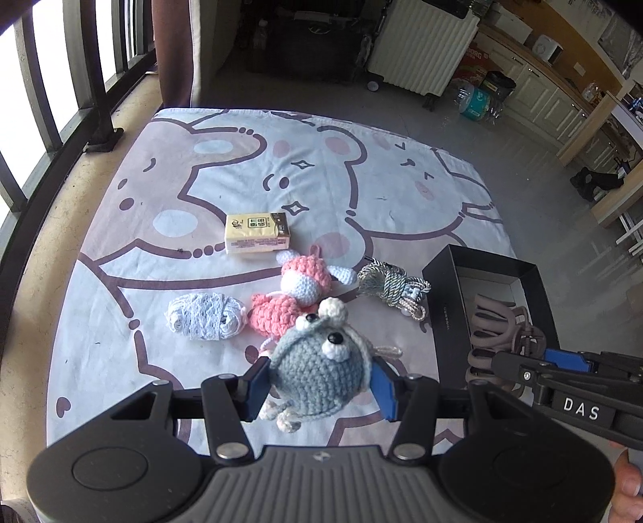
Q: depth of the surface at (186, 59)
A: 40.6 cm.
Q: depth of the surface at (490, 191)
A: 89.1 cm.
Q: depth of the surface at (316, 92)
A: 91.1 cm.
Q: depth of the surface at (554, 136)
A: 152.8 cm.
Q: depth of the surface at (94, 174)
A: 42.9 cm.
